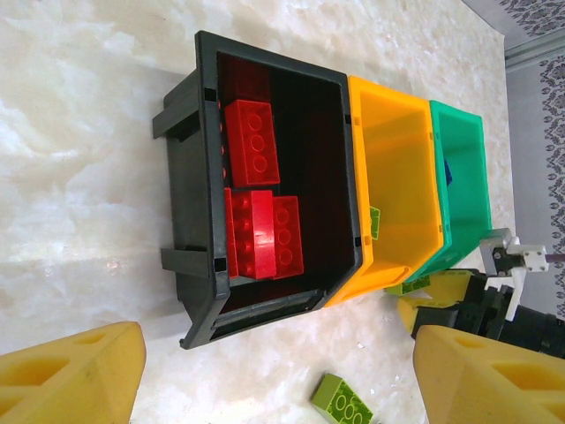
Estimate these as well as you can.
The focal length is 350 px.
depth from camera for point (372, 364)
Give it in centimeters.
about 37.6 cm
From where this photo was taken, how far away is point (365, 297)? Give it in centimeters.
about 37.5 cm
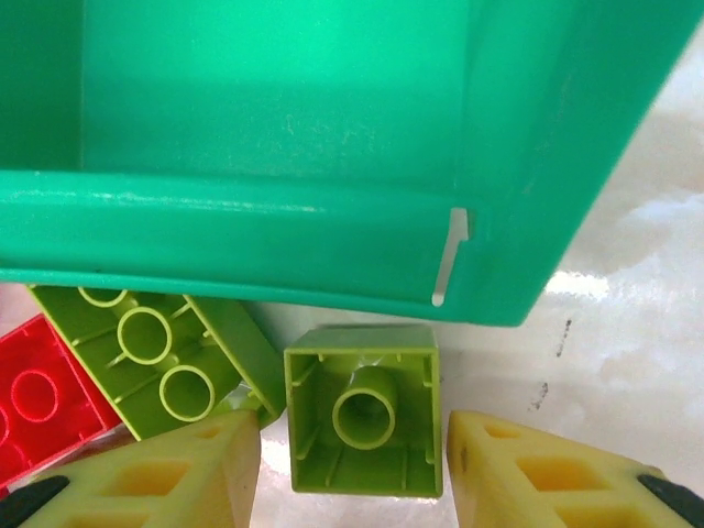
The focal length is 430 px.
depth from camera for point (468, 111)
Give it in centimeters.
about 9.6 cm
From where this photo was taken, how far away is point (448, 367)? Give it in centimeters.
about 10.7 cm
